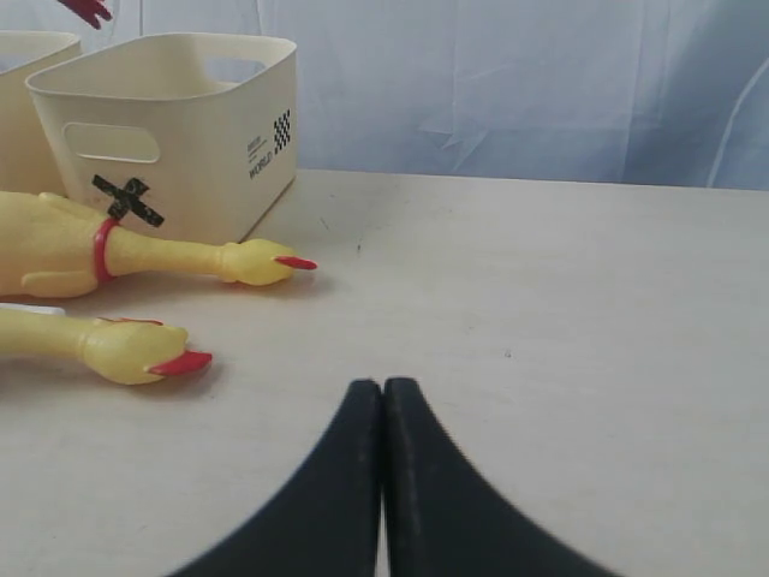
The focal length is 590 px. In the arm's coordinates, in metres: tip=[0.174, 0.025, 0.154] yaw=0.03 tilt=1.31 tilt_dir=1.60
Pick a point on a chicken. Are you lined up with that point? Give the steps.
Chicken: at (63, 247)
Where the gripper would land if it went straight down: below the picture
Gap right in the picture ≈ -0.236 m
Gap up in the picture ≈ 0.298 m
Picture right, in the arm's axes = (cos(yaw), sin(yaw)) = (cos(0.03), sin(0.03)) = (1.000, 0.030)
Picture up, in the arm's axes = (-sin(yaw), cos(yaw)) = (-0.030, 1.000)
Move = gap right × picture right + gap up × picture up = -0.236 × (1.000, 0.030) + 0.298 × (-0.030, 1.000) = (-0.245, 0.291) m
Goal = tip + move = (0.174, 0.025) + (-0.245, 0.291) = (-0.071, 0.316) m
Distance to move = √((-0.245)² + 0.291²) = 0.380 m
Lined up (within 0.02 m)? 0.380 ≥ 0.02, so no
